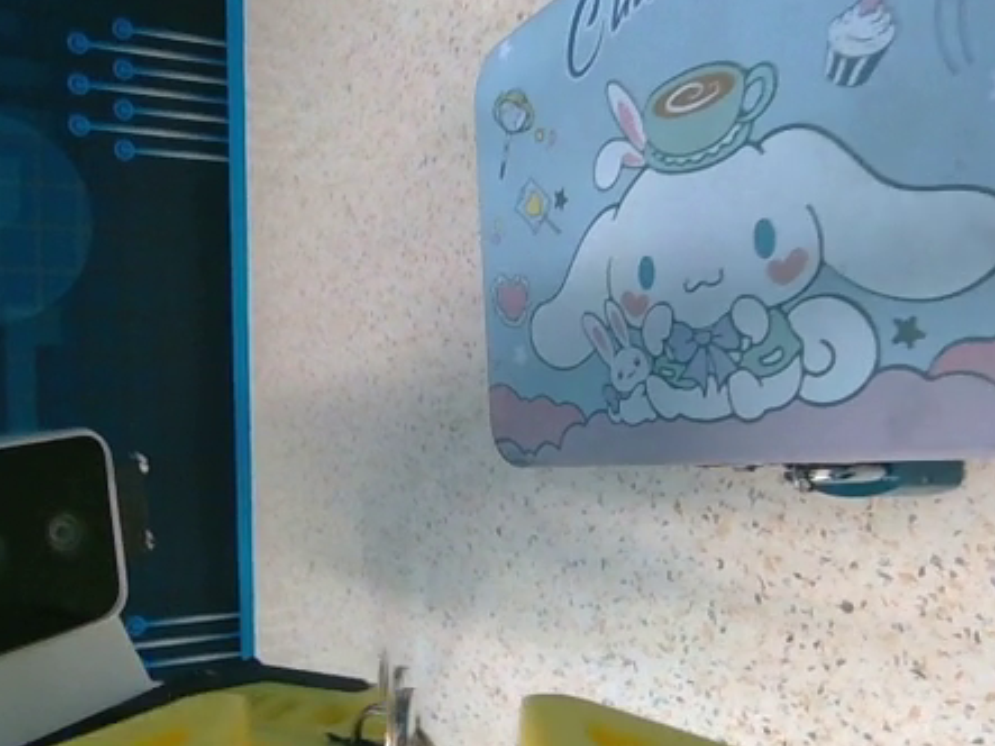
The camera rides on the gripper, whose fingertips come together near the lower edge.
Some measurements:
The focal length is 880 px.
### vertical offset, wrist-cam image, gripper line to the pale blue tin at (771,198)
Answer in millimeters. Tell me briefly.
32 mm up in the tool frame.

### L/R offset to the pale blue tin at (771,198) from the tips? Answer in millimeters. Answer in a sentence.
It comes to 79 mm right.

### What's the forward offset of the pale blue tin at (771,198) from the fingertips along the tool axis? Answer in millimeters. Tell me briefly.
111 mm.

